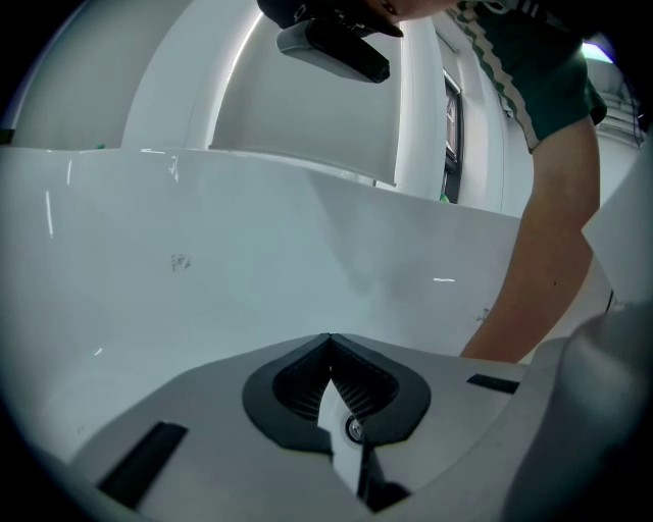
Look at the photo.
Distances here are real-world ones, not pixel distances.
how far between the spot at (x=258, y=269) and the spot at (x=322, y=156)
About 18.1 in.
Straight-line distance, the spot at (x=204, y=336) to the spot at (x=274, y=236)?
I get 9.9 in.
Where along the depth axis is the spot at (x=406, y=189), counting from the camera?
That's 23.9 in.
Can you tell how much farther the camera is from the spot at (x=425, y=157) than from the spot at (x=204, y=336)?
10.3 in.
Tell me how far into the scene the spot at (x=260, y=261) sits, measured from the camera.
Depth: 10.5 in.
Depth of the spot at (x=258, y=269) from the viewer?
It's about 10.5 in away.
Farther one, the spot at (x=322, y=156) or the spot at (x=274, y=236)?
The spot at (x=322, y=156) is farther.
